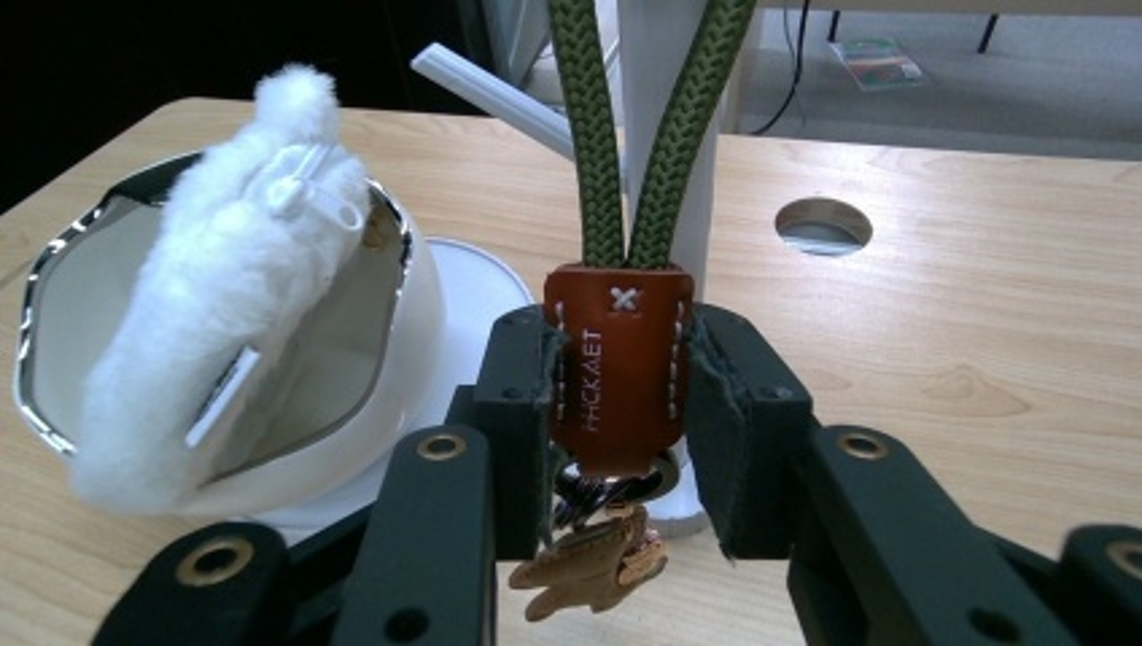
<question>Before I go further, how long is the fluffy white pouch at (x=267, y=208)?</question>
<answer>12.4cm</answer>
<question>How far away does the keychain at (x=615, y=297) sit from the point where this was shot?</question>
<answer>9.0cm</answer>
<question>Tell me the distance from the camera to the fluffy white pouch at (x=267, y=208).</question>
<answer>14.1cm</answer>
